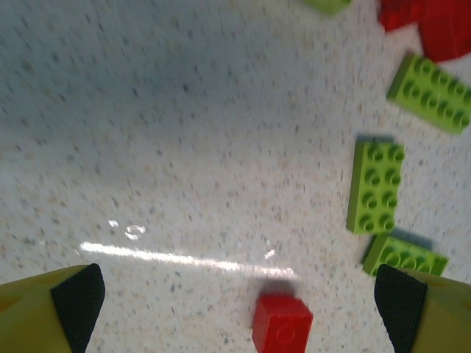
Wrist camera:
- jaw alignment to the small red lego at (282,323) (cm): right by 2.8 and down by 9.3
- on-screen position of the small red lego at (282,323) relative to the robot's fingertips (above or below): below
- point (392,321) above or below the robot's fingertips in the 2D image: below
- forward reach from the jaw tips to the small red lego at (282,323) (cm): 5.2
